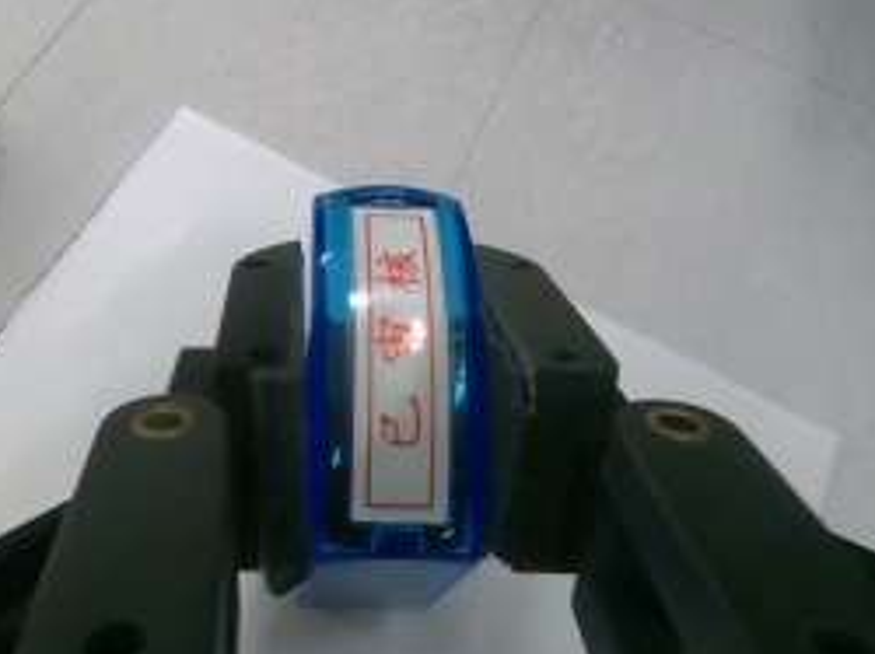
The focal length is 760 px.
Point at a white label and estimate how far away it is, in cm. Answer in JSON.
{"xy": [404, 410], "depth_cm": 9.4}
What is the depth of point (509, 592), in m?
0.130
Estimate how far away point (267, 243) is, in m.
0.151
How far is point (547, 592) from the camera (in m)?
0.131
